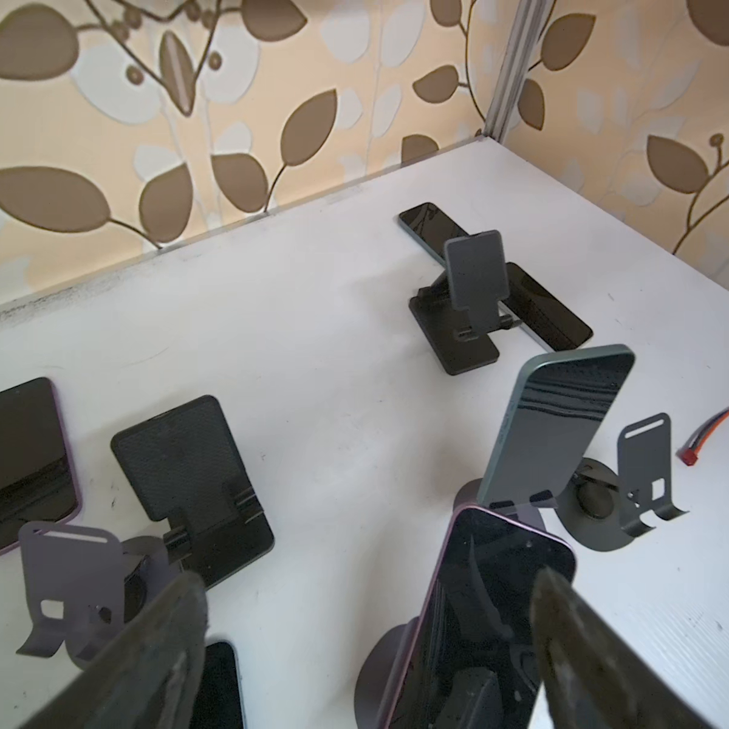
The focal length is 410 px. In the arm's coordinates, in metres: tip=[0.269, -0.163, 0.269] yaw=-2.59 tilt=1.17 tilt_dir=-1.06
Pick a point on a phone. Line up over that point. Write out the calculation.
Phone: at (18, 457)
Going straight down, the gripper lands at: (339, 684)
Offset right in the picture ~ -0.287 m
Offset up in the picture ~ 0.150 m
Picture right, in the arm's axes = (cos(yaw), sin(yaw)) = (cos(-2.59), sin(-2.59)) = (-0.852, -0.524)
Picture up, in the arm's axes = (-sin(yaw), cos(yaw)) = (0.524, -0.852)
Move = offset right * picture right + offset up * picture up = -0.287 * (-0.852, -0.524) + 0.150 * (0.524, -0.852) = (0.323, 0.023) m
New position = tip + move = (0.269, -0.163) + (0.323, 0.023) = (0.592, -0.140) m
Distance to move = sqrt(0.323**2 + 0.023**2) = 0.324 m
Lined up before moving (within 0.02 m)? 0.324 >= 0.02, so no
